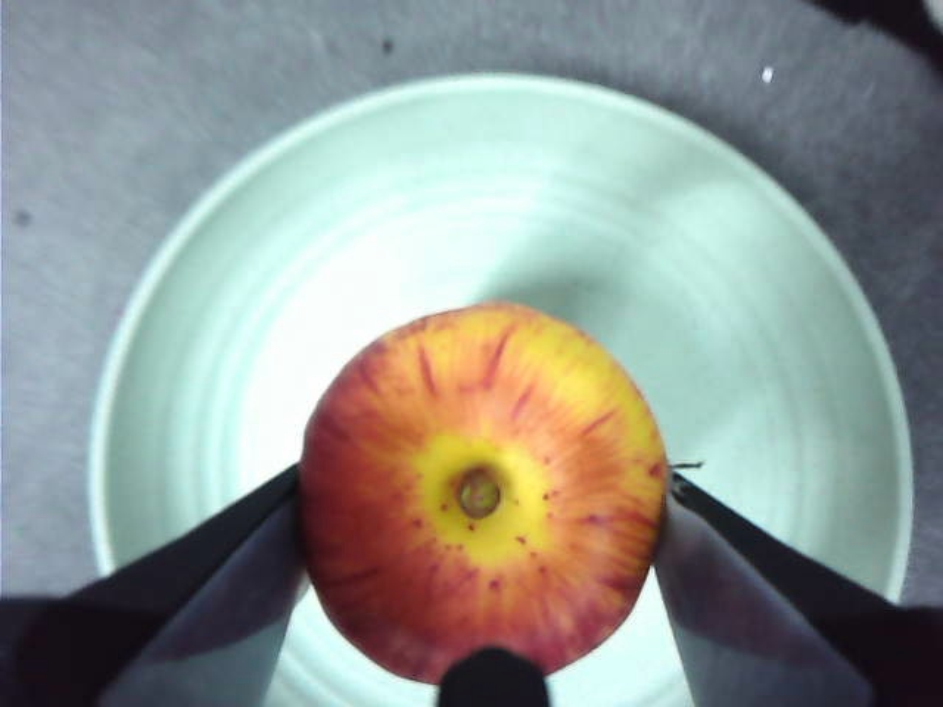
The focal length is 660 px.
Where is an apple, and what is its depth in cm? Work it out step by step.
Pixel: (482, 477)
Endpoints: (301, 505), (667, 476)
Span in the image = √((667 − 301)² + (505 − 476)²) = 367 px
Actual span ≈ 6.2 cm
Depth = focal length × actual span ÷ span in the image = 660 × 6.2 ÷ 367 = 11.1 cm
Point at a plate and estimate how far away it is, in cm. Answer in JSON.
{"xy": [570, 199], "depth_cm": 17.6}
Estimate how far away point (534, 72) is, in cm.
18.7
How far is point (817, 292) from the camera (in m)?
0.162
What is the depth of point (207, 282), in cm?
17.3
